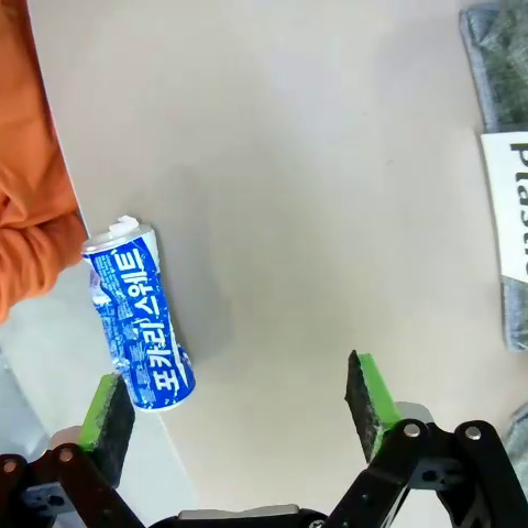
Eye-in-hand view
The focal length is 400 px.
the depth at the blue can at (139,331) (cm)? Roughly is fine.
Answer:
26cm.
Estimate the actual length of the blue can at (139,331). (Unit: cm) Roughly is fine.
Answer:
13cm.
